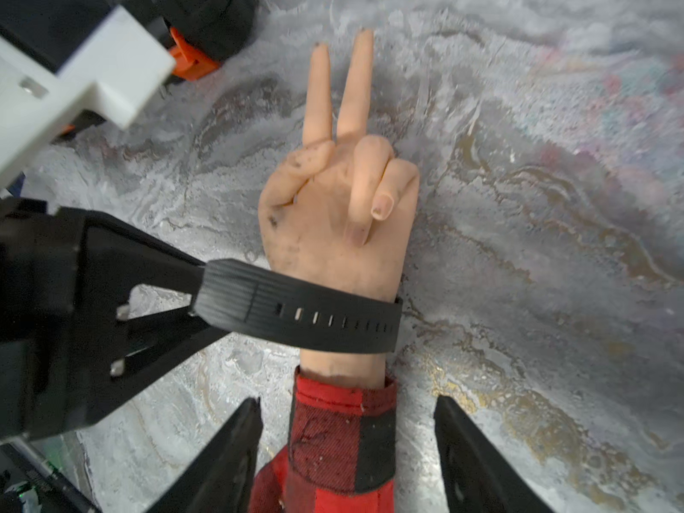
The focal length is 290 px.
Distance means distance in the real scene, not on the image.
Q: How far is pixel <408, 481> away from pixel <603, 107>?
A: 23.2 cm
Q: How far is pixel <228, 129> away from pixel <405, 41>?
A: 17.4 cm
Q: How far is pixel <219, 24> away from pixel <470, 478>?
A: 32.7 cm
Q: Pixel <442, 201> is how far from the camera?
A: 18.6 cm
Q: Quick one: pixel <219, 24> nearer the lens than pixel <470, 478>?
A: No
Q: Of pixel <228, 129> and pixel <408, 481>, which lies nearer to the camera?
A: Pixel <408, 481>
